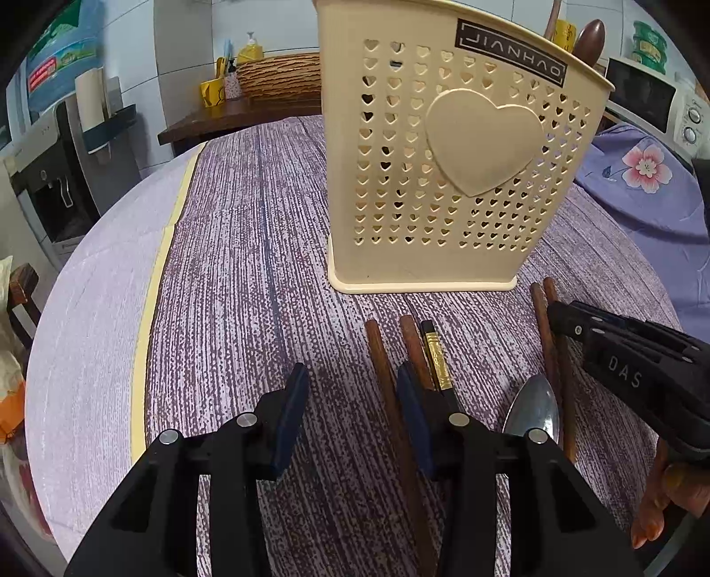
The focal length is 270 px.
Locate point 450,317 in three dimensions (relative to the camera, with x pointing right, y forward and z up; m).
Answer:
(0.056, 0.154, -0.011)

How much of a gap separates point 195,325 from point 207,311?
0.012 m

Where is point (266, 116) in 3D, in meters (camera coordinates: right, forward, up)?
(-0.218, 0.537, 0.449)

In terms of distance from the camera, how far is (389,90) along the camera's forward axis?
0.247 feet

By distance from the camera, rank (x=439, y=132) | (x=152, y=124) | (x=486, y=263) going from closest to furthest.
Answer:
1. (x=439, y=132)
2. (x=486, y=263)
3. (x=152, y=124)

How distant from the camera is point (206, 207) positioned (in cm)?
22.5

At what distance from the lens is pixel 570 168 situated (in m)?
0.095

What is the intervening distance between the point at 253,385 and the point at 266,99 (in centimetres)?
74.7

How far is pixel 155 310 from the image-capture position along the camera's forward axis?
0.148 meters

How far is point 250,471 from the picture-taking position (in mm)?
60

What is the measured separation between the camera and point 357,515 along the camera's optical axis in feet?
0.289

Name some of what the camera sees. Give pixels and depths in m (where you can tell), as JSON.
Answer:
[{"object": "gold band", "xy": [435, 360]}, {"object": "purple striped tablecloth", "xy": [249, 248], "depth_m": 0.188}, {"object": "metal spoon", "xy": [532, 406], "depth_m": 0.099}, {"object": "cream utensil holder", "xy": [448, 177], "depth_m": 0.105}, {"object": "water bottle", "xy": [58, 66]}, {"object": "microwave", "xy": [652, 102]}]

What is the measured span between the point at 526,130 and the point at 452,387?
12.7cm

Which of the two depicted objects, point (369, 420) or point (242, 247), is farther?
point (242, 247)

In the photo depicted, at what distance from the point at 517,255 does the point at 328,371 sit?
132 millimetres

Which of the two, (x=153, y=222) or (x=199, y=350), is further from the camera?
(x=153, y=222)

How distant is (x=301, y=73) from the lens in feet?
1.590

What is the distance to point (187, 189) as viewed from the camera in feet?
0.808
